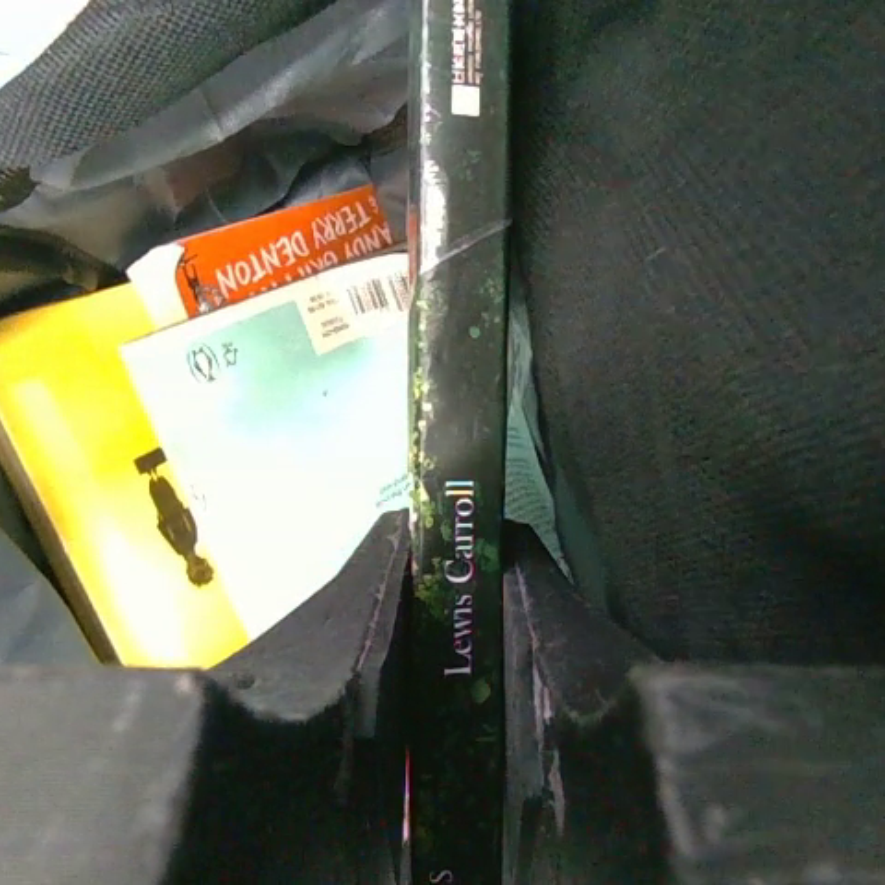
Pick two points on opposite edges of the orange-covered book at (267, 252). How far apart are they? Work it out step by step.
Physical size ≈ 7.8 cm
Endpoints: (174, 283), (386, 213)
Apparent size = √((386 - 174)² + (283 - 213)²) = 223 px
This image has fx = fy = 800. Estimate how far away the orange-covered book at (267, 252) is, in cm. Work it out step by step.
Depth = focal length × physical size / apparent size = 800 × 7.8 / 223 = 28.0 cm
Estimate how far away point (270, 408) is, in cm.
25.2
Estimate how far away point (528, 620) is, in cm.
9.5
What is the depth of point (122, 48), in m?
0.134
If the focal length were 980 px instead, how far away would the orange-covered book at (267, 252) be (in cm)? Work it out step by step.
Depth = focal length × physical size / apparent size = 980 × 7.8 / 223 = 34.3 cm
